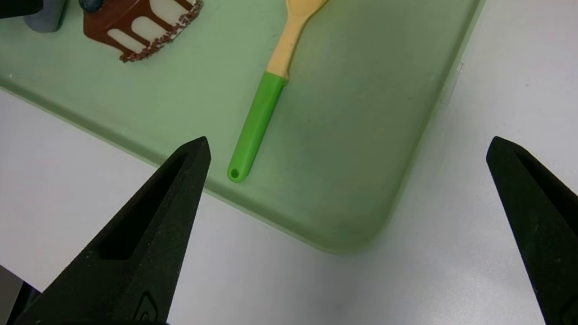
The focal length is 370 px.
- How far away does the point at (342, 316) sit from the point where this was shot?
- Depth: 23.2 centimeters.
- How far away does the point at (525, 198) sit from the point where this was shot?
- Depth: 9.2 centimeters.
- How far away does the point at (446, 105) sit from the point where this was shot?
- Depth: 21.9 centimeters.
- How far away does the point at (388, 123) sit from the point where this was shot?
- Depth: 22.9 centimeters.
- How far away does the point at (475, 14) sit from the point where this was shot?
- Depth: 21.2 centimeters.
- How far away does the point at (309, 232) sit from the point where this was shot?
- Depth: 24.2 centimeters.
